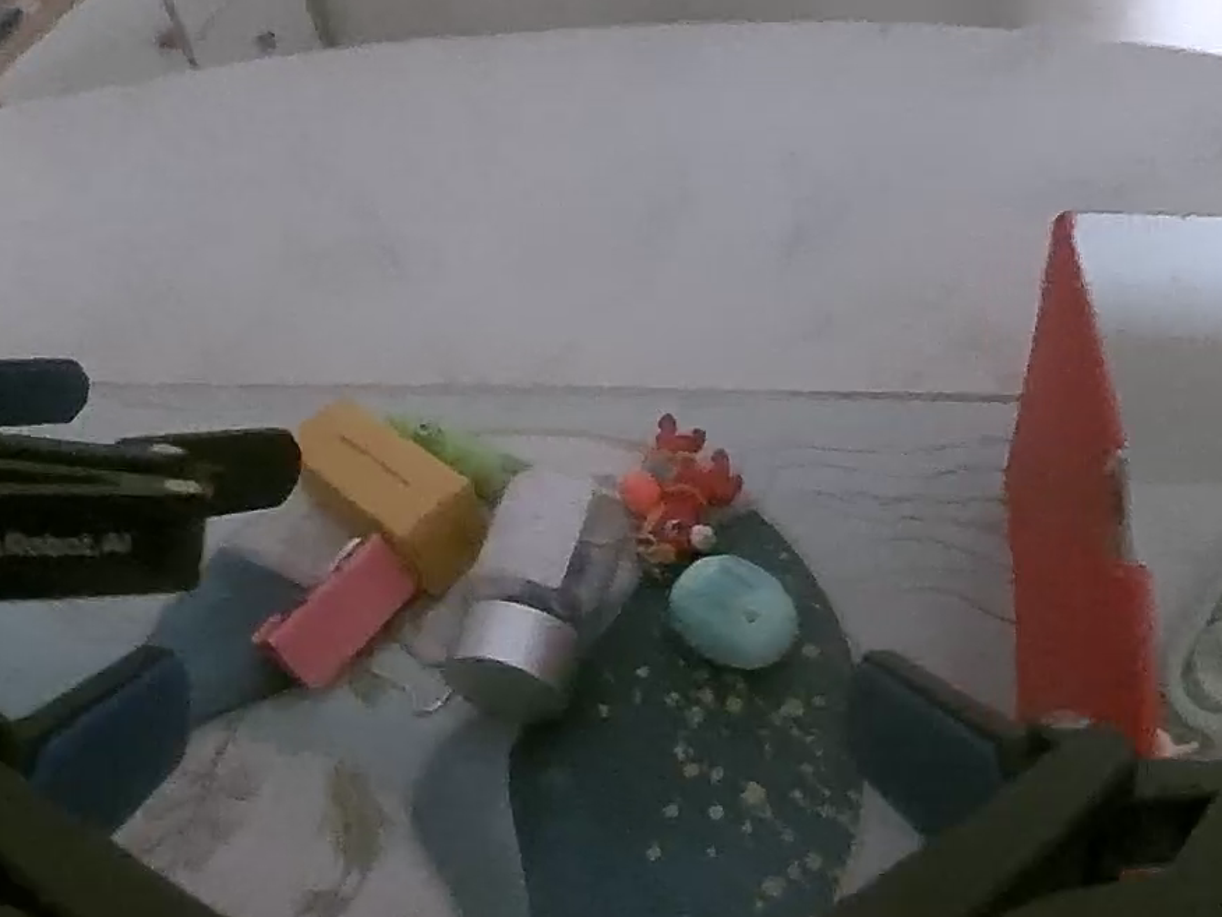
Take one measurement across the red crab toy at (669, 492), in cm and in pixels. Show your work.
True size ~ 3.0 cm
Edge pixels: (635, 469), (713, 523)
Apparent size = sqrt((713 - 635)**2 + (523 - 469)**2) = 95 px
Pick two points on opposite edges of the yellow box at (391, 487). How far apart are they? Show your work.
True size ~ 3.1 cm
Edge pixels: (360, 526), (423, 449)
Apparent size = sqrt((423 - 360)**2 + (526 - 449)**2) = 99 px
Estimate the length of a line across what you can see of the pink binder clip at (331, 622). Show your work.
True size ~ 4.8 cm
Edge pixels: (282, 669), (399, 560)
Apparent size = sqrt((399 - 282)**2 + (669 - 560)**2) = 160 px
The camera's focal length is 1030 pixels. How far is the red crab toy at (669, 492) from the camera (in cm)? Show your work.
Distance = focal length * true size / apparent size = 1030 * 3.0 / 95 = 32.5 cm
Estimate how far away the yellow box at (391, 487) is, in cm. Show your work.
Distance = focal length * true size / apparent size = 1030 * 3.1 / 99 = 32.3 cm
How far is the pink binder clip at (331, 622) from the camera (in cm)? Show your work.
Distance = focal length * true size / apparent size = 1030 * 4.8 / 160 = 30.9 cm
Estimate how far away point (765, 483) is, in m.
0.325
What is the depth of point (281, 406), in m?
0.408
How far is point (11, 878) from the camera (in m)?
0.062
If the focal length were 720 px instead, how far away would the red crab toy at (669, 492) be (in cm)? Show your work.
Distance = focal length * true size / apparent size = 720 * 3.0 / 95 = 22.7 cm
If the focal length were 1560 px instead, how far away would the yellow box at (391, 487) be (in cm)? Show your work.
Distance = focal length * true size / apparent size = 1560 * 3.1 / 99 = 48.8 cm
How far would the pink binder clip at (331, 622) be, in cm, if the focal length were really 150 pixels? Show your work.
Distance = focal length * true size / apparent size = 150 * 4.8 / 160 = 4.5 cm
